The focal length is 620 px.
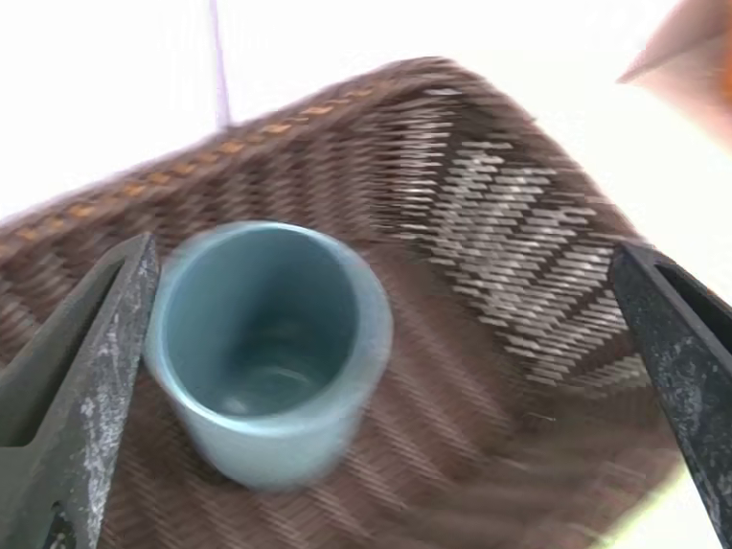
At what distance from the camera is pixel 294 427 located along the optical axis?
0.200m

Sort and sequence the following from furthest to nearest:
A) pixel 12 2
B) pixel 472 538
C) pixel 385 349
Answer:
pixel 385 349 → pixel 472 538 → pixel 12 2

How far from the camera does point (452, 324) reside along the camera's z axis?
13.06 inches

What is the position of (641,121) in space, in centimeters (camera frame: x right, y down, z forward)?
(19.3, -10.7, 44.1)

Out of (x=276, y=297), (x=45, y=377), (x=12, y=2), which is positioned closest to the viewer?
(x=45, y=377)

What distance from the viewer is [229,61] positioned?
0.242 metres

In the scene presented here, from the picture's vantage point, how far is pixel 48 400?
0.081 metres

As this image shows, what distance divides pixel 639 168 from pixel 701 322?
1.168 feet

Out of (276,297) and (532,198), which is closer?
(276,297)

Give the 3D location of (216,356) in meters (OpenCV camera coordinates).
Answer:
(-0.070, 0.038, 0.283)

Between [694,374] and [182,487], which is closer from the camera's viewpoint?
[694,374]

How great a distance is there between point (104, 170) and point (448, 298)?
0.610 feet

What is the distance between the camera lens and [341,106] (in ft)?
0.904

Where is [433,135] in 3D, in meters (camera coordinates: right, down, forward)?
(0.033, -0.069, 0.309)

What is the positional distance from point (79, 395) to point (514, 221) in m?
0.247

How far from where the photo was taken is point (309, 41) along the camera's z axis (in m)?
0.259

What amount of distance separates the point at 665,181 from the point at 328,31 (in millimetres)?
264

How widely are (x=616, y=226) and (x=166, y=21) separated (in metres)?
0.194

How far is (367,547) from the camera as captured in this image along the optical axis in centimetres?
26.5

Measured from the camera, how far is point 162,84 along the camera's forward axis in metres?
0.232

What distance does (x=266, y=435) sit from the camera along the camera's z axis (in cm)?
19.7

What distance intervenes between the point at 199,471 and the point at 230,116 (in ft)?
0.525

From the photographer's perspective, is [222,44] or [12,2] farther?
[222,44]
